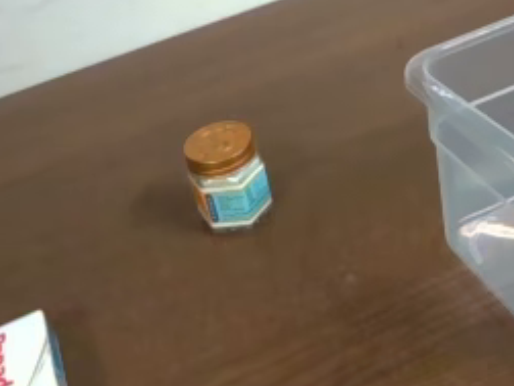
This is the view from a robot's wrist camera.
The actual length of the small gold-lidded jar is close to 62 mm.
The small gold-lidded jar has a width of 40 mm.
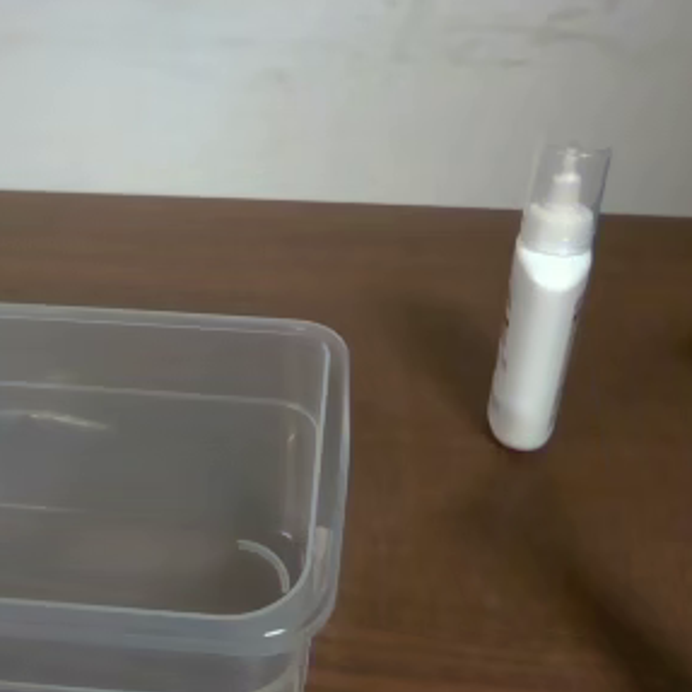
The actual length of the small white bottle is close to 136 mm.
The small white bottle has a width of 28 mm.
